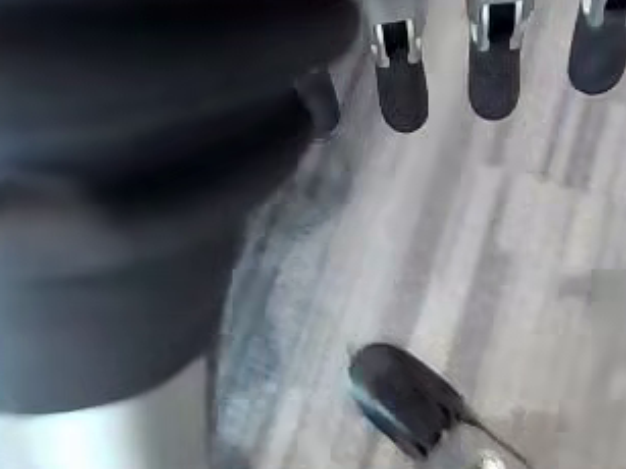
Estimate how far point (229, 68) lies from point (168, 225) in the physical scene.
2.0 centimetres
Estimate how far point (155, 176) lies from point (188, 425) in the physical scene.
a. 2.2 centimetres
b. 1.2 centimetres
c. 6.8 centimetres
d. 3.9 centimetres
c. 6.8 centimetres
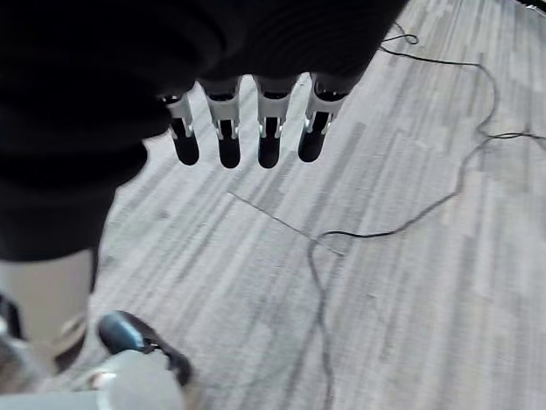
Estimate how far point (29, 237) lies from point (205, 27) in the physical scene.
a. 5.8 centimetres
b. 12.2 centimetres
b. 12.2 centimetres
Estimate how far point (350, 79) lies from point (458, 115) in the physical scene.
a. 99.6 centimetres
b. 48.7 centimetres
a. 99.6 centimetres
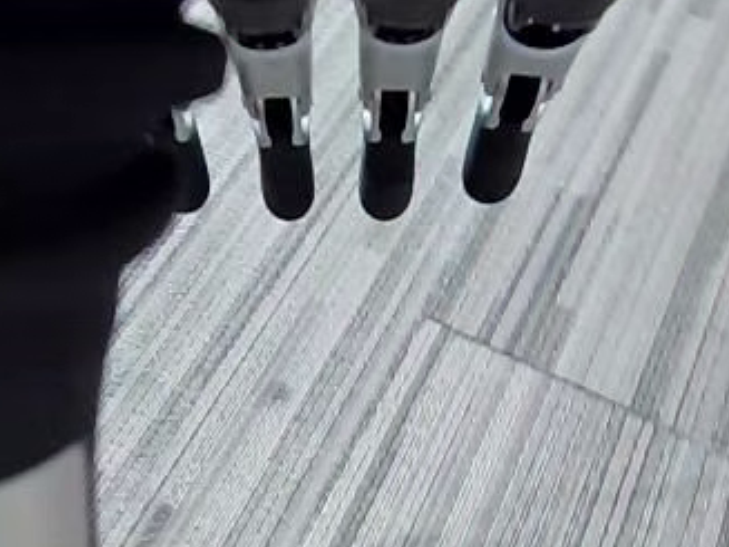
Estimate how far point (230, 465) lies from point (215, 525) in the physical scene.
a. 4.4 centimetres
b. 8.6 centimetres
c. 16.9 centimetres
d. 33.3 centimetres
a. 4.4 centimetres
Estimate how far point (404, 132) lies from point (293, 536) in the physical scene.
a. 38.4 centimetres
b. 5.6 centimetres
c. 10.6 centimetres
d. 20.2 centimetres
a. 38.4 centimetres
